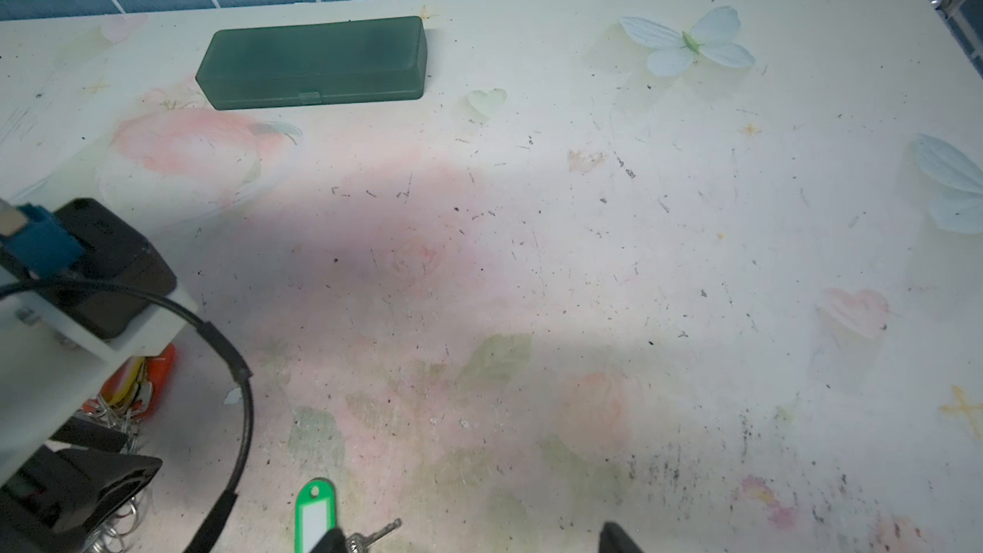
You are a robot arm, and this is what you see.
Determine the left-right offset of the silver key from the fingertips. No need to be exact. 6 centimetres left
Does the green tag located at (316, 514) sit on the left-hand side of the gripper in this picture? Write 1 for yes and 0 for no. 1
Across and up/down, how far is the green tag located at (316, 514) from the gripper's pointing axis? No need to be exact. 8 centimetres left, then 10 centimetres down
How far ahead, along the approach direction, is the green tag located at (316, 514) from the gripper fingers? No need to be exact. approximately 9 centimetres
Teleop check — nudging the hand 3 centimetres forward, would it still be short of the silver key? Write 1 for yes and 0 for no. 1
